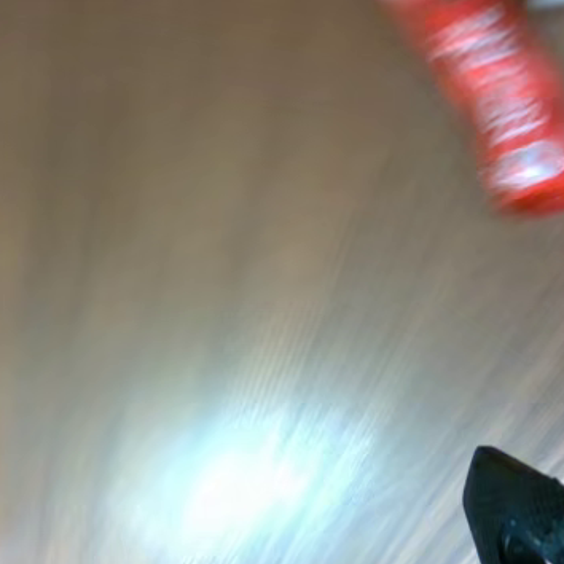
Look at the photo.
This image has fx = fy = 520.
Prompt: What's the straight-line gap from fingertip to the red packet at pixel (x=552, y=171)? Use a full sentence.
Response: The straight-line distance between the gripper tips and the red packet at pixel (x=552, y=171) is 6.9 in.

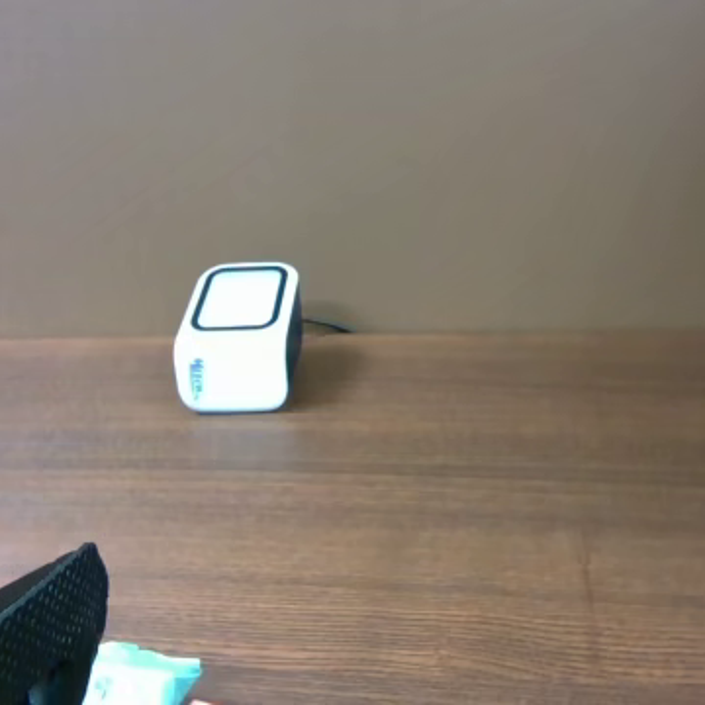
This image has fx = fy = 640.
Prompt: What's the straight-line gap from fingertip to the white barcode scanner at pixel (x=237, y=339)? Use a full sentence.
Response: The straight-line distance between the gripper tips and the white barcode scanner at pixel (x=237, y=339) is 16.7 in.

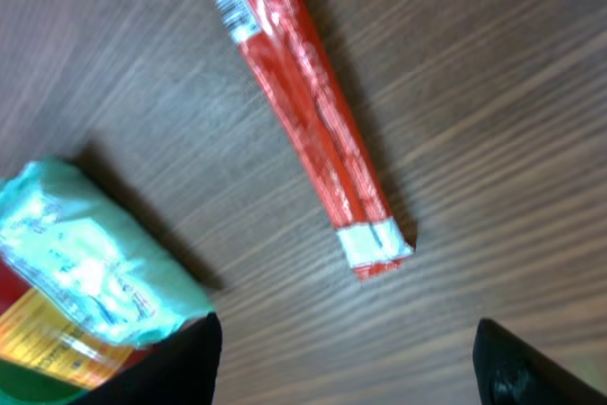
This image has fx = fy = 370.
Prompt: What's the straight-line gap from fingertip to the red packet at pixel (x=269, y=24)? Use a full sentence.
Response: The straight-line distance between the gripper tips and the red packet at pixel (x=269, y=24) is 3.9 in.

